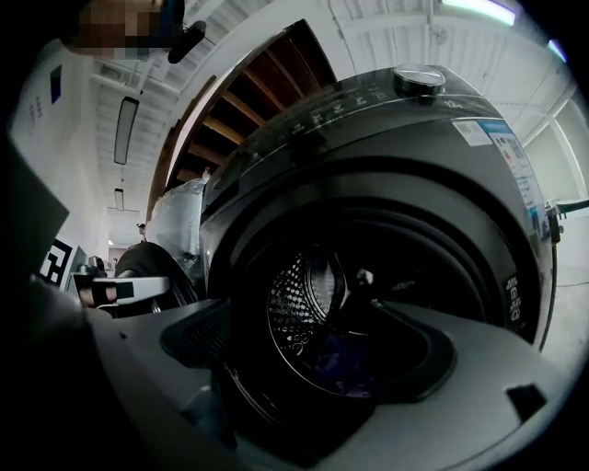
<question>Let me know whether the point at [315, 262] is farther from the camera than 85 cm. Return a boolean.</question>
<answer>false</answer>
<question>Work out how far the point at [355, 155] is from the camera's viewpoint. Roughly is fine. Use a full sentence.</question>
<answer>The camera sees the point at [355, 155] at a depth of 11 cm.</answer>
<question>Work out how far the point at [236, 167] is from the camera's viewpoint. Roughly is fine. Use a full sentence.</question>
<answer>The point at [236, 167] has a depth from the camera of 22 cm.</answer>
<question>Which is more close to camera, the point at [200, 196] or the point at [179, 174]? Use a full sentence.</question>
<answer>Looking at the point at [200, 196] and the point at [179, 174], what sits nearer the lens is the point at [200, 196].</answer>
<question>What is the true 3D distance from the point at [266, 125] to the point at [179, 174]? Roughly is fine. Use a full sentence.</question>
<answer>The real-world distance between the point at [266, 125] and the point at [179, 174] is approximately 140 cm.</answer>
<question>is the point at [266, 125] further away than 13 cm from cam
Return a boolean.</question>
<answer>true</answer>
